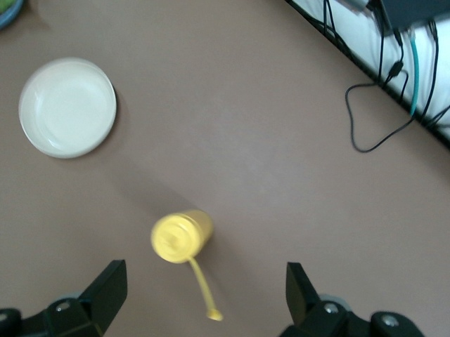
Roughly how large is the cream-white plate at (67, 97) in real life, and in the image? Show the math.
Actual size: about 19.9 cm
Edge pixels: (23, 130), (112, 85)
Apparent size = sqrt((112 - 23)^2 + (130 - 85)^2) = 100 px
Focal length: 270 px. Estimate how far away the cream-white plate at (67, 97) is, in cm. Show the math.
Distance from the camera = focal length * actual size / apparent size = 270 * 19.9 / 100 = 53.7 cm
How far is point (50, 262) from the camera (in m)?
0.533
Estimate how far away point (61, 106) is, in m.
0.561
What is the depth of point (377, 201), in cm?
50.8
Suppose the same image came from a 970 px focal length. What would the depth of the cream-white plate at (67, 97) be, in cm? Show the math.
Distance from the camera = focal length * actual size / apparent size = 970 * 19.9 / 100 = 193.0 cm
